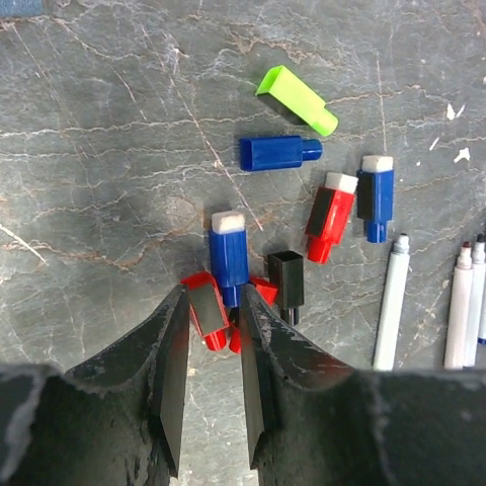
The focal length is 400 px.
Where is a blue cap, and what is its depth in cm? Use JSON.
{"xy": [261, 152], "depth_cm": 15.3}
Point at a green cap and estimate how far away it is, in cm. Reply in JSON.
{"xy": [279, 83], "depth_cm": 14.9}
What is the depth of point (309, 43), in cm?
16.2
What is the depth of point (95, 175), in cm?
14.5
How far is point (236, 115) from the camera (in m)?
0.158
